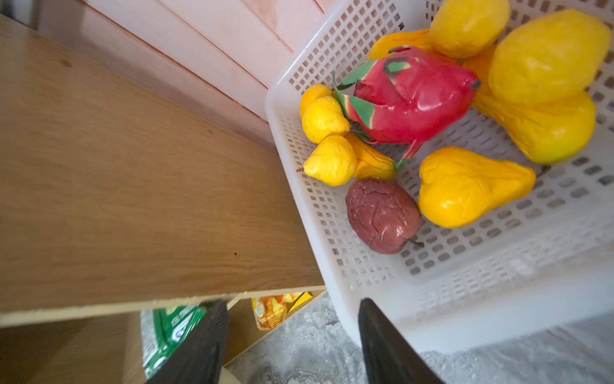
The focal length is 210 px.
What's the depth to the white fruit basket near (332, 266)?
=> 197mm
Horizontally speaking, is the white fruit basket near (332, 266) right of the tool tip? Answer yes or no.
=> yes
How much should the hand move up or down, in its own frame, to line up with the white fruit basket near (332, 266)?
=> 61mm down
